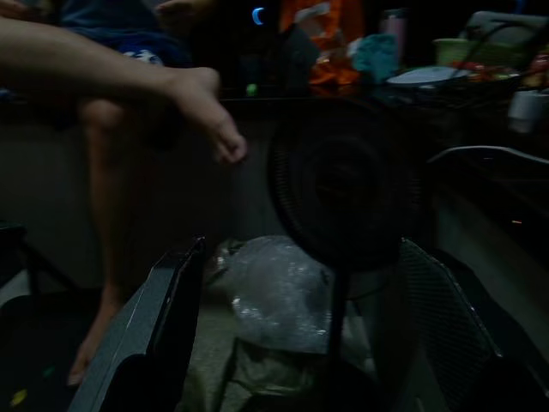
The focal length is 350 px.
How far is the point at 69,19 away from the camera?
794 mm

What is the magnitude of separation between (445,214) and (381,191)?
10.8cm

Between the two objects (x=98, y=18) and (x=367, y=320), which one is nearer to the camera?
(x=98, y=18)

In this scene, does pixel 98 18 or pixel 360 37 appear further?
pixel 360 37

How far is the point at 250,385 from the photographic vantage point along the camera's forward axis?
2.438ft

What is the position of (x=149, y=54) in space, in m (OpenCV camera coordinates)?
(-0.288, -0.337, 0.812)

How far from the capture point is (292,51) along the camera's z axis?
35.33 inches

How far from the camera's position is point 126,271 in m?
0.76

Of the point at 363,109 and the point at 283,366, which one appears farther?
the point at 283,366

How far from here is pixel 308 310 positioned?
2.597ft

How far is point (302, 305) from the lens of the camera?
0.80 meters

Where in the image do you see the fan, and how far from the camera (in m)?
(343, 184), 0.652 m

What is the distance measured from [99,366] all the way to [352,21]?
1.18m

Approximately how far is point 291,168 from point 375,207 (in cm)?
18.8

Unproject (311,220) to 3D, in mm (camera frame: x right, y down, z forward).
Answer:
(76, 41, 704)

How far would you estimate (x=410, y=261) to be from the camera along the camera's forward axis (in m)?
0.10

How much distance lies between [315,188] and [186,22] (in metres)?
0.56

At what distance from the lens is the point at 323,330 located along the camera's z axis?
76.8 cm
